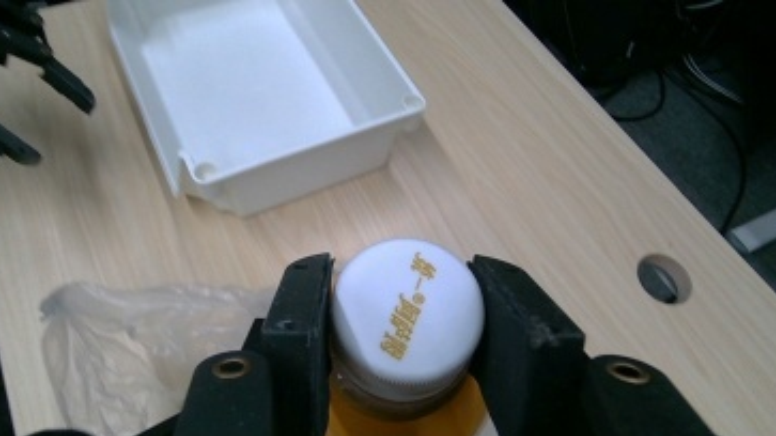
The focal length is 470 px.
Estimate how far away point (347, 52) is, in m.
0.46
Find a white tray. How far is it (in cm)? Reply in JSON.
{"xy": [276, 95], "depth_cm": 47.5}
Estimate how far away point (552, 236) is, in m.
0.42
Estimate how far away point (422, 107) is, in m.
0.38
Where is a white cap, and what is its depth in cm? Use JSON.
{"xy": [407, 296], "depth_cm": 8.6}
